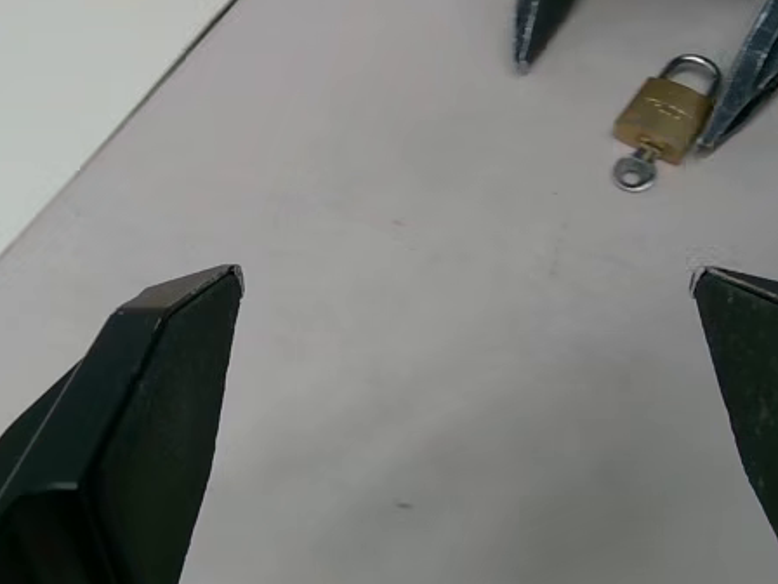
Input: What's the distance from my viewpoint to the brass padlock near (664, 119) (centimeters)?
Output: 21.1 cm
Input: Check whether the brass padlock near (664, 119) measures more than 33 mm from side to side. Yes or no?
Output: no
